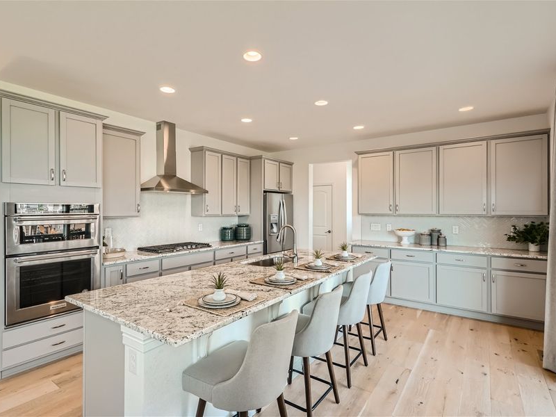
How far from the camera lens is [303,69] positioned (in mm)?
2638

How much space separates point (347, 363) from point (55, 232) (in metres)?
2.82

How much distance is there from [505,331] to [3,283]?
5.16 meters

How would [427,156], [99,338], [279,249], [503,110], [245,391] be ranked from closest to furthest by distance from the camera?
[245,391]
[99,338]
[503,110]
[427,156]
[279,249]

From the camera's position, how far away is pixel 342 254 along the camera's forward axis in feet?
10.4

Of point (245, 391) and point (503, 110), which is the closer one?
point (245, 391)

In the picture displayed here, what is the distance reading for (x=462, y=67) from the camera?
2.65 meters

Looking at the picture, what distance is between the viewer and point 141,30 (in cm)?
203

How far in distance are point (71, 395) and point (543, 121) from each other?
5.84 m

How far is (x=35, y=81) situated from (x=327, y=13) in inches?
108

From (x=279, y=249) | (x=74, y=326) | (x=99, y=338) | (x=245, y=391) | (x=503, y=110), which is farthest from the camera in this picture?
(x=279, y=249)

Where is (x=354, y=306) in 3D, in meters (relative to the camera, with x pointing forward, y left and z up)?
(2.44, -0.60, -0.78)

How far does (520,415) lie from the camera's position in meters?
2.15

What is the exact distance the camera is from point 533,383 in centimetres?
255

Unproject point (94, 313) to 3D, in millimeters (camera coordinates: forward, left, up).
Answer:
(1713, 1049, -600)

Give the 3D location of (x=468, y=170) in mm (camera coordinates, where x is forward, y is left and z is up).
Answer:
(4255, -2602, 517)

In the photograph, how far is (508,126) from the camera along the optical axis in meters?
4.21

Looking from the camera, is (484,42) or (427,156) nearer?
(484,42)

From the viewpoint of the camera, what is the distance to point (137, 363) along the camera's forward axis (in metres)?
1.42

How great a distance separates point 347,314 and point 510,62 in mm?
2457

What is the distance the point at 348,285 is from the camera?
2.94 meters

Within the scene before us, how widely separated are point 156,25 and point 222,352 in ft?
6.88

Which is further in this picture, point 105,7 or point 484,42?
point 484,42
